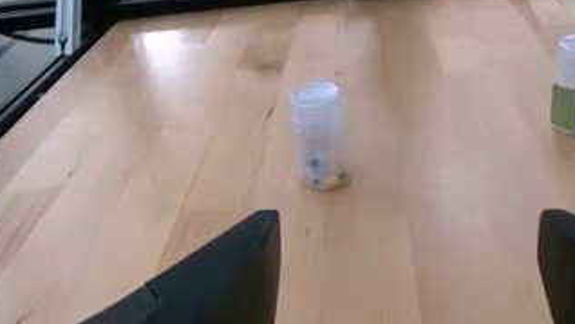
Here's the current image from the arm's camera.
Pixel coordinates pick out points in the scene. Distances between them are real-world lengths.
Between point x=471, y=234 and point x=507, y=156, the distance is 82 mm.
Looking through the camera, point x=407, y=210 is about 341 mm away.
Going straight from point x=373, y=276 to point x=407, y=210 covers 56 mm.
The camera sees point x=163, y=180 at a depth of 419 mm.
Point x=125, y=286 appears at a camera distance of 329 mm.
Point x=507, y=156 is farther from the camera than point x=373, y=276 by 67 mm.
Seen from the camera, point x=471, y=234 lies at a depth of 314 mm.
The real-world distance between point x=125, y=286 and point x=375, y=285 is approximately 135 mm.
